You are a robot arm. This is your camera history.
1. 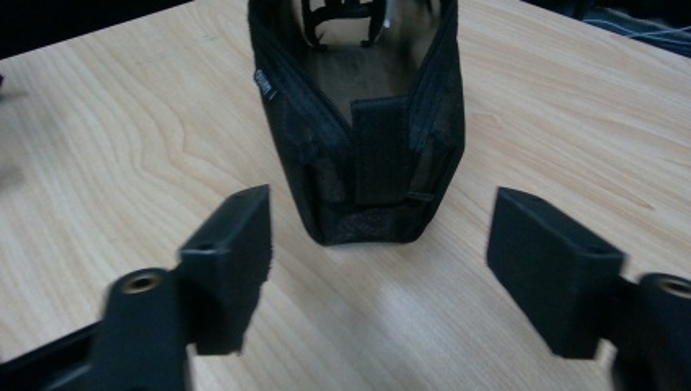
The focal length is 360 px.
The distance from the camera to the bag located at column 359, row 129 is 11 centimeters.
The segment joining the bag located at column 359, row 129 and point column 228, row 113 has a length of 16 centimeters.
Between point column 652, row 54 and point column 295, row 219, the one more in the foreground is point column 295, row 219.
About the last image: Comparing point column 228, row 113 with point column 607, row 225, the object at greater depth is point column 228, row 113.
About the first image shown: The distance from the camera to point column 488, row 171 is 21 centimeters.
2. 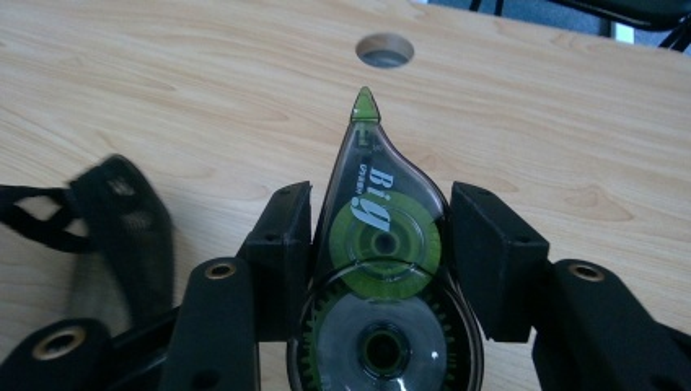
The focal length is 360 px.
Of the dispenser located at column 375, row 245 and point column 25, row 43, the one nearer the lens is the dispenser located at column 375, row 245.
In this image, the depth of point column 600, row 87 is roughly 27 centimeters.
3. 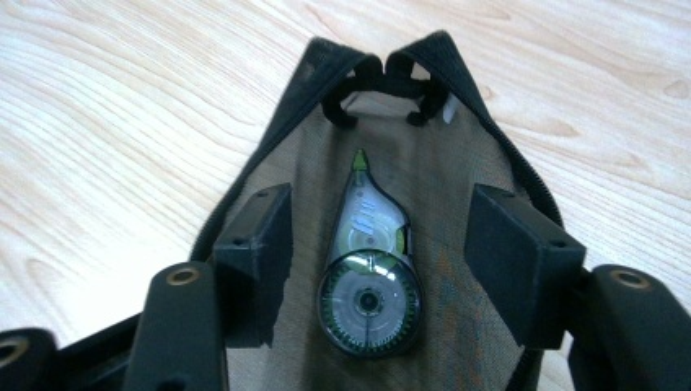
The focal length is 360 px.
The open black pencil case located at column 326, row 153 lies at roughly 20 centimeters from the camera.
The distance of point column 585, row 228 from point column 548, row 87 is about 9 centimeters.
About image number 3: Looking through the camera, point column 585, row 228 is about 18 centimeters away.
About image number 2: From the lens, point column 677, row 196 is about 22 centimeters away.
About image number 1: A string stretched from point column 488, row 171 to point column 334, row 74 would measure 13 centimeters.
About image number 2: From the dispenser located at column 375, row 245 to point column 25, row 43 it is 40 centimeters.
